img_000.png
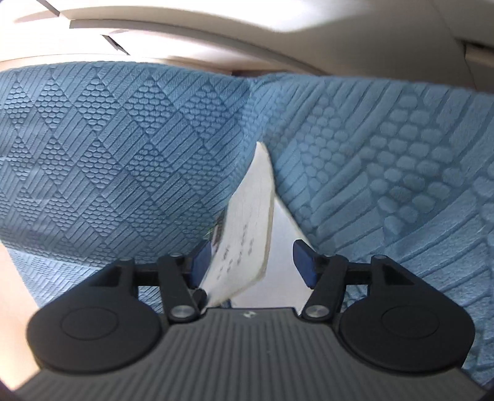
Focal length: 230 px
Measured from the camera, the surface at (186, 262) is 4 inches away.
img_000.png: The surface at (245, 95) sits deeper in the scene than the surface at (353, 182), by 6 inches.
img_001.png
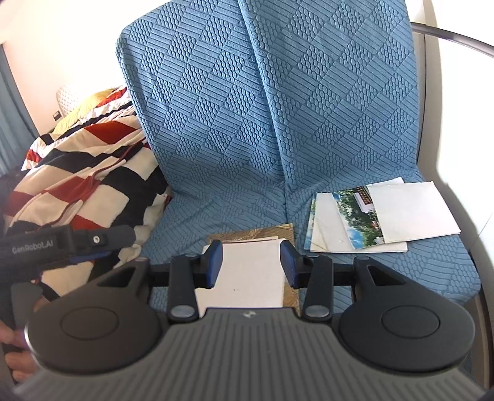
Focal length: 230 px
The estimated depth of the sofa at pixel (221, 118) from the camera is 19 inches.
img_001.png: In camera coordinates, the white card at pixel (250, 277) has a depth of 15 inches.
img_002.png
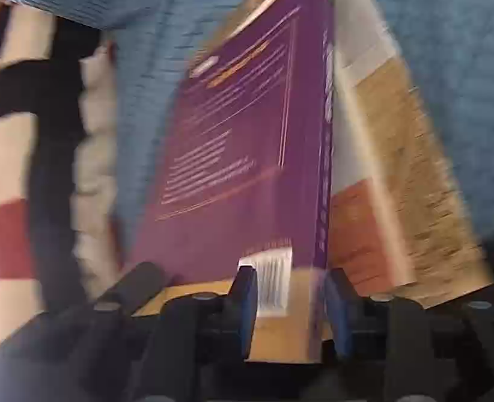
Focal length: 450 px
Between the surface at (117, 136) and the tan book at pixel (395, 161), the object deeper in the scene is the surface at (117, 136).
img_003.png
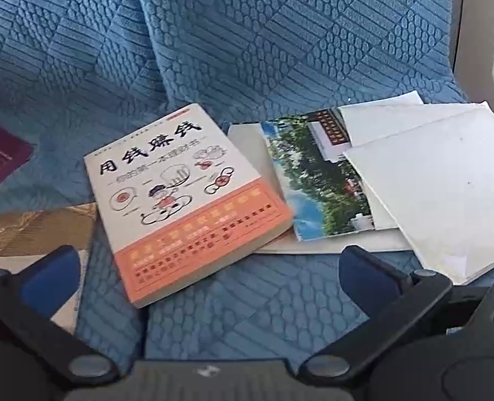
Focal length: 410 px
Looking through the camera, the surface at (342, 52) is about 17 inches away.
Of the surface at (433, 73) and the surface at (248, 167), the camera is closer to the surface at (248, 167).
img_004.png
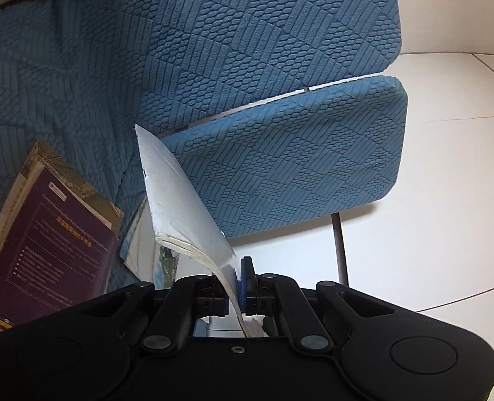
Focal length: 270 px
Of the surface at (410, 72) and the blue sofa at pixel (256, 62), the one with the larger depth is the surface at (410, 72).
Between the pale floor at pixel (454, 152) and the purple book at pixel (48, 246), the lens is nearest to the purple book.
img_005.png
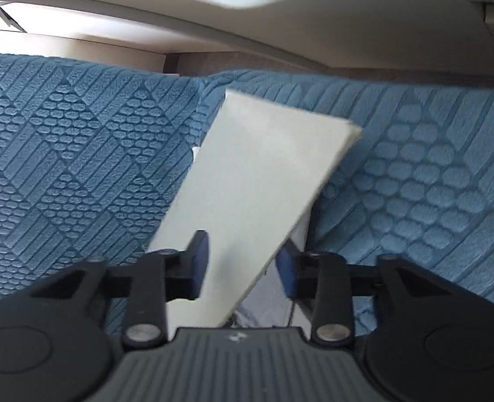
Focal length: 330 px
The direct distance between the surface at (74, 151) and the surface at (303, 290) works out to 10 inches.
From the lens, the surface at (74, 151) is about 11 inches away.
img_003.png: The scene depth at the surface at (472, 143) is 14 inches.
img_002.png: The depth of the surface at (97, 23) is 21 inches.
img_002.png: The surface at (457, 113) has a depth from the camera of 7 inches.
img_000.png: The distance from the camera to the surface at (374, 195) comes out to 5 inches.
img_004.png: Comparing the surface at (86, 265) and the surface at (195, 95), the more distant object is the surface at (195, 95).
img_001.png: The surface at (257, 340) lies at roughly 2 inches from the camera.
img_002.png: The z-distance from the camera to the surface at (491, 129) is 7 inches.
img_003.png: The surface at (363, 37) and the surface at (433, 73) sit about 4 inches from each other.
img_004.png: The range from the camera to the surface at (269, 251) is 32 inches.
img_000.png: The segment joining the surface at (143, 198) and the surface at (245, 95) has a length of 9 inches.
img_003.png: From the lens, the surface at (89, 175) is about 16 inches away.
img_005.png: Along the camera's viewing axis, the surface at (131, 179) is 12 inches out.
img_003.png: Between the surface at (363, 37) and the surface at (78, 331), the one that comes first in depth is the surface at (78, 331).
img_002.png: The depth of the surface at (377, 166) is 8 inches.
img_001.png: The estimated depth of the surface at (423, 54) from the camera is 14 inches.
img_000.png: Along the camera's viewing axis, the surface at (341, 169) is 6 inches out.
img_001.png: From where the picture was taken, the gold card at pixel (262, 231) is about 18 inches away.
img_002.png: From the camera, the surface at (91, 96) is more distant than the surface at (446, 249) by 13 inches.
